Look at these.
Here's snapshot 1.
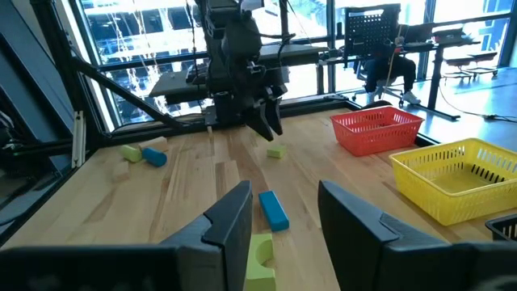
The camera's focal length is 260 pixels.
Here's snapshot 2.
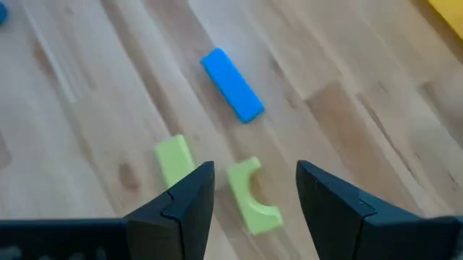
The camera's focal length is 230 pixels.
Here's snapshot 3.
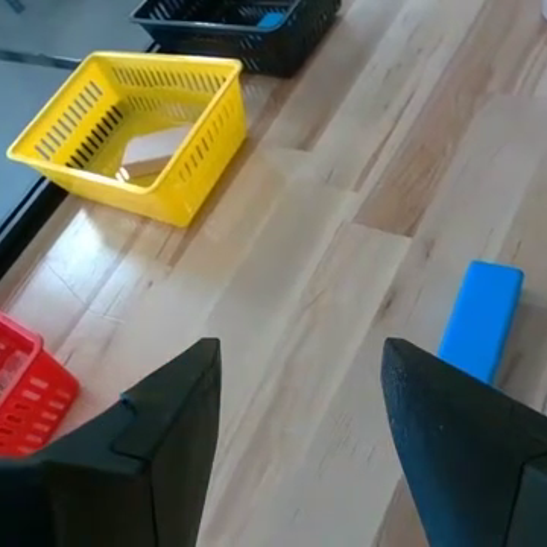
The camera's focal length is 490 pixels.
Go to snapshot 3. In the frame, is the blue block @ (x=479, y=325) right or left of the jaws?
Right.
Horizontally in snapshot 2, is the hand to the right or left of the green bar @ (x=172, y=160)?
Right.
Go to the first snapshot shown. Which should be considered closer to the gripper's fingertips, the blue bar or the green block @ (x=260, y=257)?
The green block.
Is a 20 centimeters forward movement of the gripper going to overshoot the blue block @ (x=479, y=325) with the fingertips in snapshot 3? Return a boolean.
True
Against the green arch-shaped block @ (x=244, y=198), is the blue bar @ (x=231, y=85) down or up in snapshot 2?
Up.
